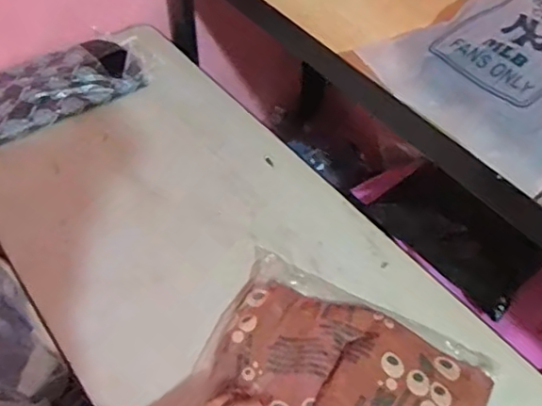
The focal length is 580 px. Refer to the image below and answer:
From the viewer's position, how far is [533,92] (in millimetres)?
677

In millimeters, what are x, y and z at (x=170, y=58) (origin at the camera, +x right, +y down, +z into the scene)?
(-179, -254, 1002)

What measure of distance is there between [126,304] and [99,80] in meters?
0.41

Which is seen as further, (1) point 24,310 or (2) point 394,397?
(1) point 24,310

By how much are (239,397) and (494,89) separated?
459 millimetres

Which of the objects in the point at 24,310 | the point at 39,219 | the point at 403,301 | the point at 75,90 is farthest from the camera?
the point at 24,310

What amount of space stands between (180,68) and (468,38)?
0.48 m

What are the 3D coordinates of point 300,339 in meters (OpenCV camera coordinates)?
(0.034, 0.165, 0.718)

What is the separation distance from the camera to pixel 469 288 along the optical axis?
3.509ft

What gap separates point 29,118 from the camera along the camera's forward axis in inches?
36.78

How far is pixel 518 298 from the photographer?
110.8 centimetres

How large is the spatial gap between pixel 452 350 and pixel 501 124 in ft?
0.90

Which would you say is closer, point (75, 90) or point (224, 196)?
point (224, 196)

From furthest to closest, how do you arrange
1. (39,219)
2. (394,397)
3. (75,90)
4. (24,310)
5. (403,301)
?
(24,310) > (75,90) > (39,219) > (403,301) > (394,397)

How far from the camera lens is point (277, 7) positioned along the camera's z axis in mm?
867

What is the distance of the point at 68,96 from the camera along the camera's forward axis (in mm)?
962

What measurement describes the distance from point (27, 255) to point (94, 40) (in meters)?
0.43

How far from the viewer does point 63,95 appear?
0.96 metres

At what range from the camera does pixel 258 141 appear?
3.070 feet

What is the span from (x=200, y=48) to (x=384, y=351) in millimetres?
752

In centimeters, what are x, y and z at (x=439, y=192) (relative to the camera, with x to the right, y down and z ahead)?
(29.6, -2.0, 103.8)

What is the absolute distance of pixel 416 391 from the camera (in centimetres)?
67.8

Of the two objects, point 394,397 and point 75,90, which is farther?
point 75,90
